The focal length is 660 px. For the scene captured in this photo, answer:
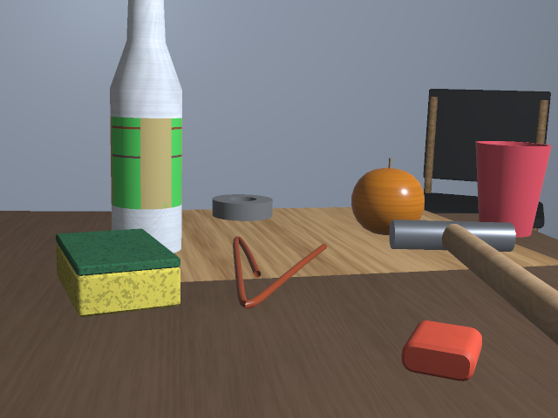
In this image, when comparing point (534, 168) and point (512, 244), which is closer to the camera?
point (512, 244)

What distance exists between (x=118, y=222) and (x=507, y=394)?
1.148ft

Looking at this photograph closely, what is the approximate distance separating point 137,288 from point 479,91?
2.18 m

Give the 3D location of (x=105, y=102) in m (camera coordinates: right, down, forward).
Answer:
(-0.728, -0.447, 2.749)

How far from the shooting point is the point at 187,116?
2902 mm

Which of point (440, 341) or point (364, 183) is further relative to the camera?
point (364, 183)

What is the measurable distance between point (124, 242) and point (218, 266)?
0.09 meters

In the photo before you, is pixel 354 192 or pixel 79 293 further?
pixel 354 192

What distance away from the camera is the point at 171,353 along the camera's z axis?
350mm

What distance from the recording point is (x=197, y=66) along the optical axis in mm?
2883

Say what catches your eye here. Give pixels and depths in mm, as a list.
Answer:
- cup (510, 182): 663 mm
- charger (442, 350): 327 mm
- hammer (485, 262): 483 mm

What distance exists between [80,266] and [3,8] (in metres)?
2.47

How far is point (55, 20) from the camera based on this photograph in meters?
2.62

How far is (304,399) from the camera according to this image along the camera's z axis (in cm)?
30.3

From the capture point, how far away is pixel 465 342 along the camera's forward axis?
334mm

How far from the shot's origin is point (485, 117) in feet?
7.81

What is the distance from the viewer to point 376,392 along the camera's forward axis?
1.024 feet

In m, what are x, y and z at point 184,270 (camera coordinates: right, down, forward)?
(-0.074, 0.048, 0.511)
